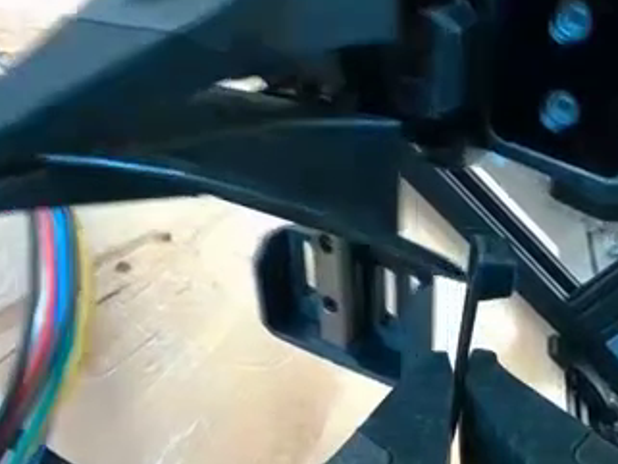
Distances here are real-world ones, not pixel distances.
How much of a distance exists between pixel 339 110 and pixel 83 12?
51 millimetres

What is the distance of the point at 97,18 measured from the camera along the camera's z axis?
11.2cm

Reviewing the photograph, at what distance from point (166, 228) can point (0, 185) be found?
0.471 ft

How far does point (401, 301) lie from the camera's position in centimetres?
17.0

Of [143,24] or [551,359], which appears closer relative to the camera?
[143,24]

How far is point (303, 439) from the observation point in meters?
0.211

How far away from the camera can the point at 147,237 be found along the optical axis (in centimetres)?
23.1

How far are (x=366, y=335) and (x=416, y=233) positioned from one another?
8.50 inches

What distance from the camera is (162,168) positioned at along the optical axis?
113 mm

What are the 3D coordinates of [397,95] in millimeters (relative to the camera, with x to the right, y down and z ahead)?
(20, -30, 139)

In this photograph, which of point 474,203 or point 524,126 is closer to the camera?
point 524,126

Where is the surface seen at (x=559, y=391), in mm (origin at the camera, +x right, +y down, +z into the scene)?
(158, 101, 372)

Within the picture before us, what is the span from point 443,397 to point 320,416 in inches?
5.84

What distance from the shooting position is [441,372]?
3.68 inches

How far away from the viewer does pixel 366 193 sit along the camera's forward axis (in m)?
0.139

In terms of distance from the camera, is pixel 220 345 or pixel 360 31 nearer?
pixel 360 31

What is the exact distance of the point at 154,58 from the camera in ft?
0.349
